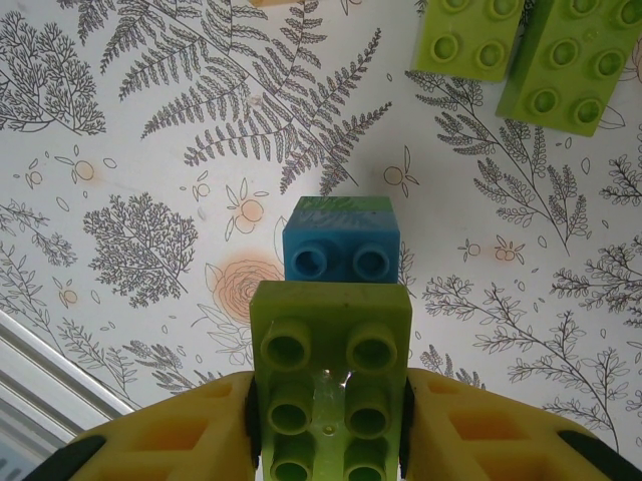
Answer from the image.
How far is the lime brick located at (331,341) from where the fingertips are in centimeters? Number only. -> 2.1
